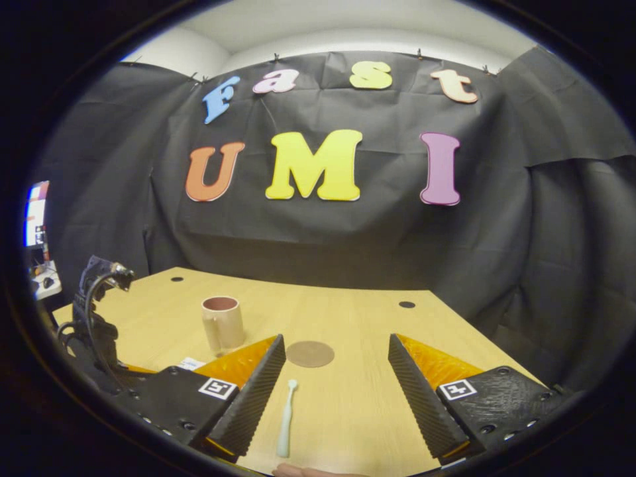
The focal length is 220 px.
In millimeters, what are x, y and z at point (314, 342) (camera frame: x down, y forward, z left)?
(239, 392, 13)

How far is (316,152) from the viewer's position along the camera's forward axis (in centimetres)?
76.9

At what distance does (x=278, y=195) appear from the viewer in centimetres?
79.7

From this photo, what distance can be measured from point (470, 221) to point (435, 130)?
41.8 cm

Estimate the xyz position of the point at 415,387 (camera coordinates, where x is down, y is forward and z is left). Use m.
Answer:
(0.085, 0.073, -0.046)

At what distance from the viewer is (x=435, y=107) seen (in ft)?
2.087

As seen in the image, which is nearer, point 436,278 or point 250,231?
point 436,278

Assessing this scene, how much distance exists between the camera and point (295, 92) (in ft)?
2.600

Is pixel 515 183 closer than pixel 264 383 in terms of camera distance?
No

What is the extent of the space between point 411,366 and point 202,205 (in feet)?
3.281

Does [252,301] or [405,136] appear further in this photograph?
[405,136]

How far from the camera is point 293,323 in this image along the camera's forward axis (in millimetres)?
469

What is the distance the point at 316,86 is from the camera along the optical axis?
30.61 inches

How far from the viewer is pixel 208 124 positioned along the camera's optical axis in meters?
0.907

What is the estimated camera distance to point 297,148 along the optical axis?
0.784 metres

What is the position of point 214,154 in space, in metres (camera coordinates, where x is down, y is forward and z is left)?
(-0.456, 0.877, 0.509)

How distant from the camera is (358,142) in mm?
725

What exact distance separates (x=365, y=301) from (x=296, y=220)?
1.308 ft

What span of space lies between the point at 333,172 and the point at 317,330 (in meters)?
0.597

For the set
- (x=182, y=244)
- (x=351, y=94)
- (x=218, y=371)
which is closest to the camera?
(x=218, y=371)

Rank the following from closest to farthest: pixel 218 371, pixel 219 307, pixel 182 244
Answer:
pixel 218 371, pixel 219 307, pixel 182 244

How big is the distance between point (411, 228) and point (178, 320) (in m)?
0.769

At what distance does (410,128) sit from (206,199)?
0.922 m
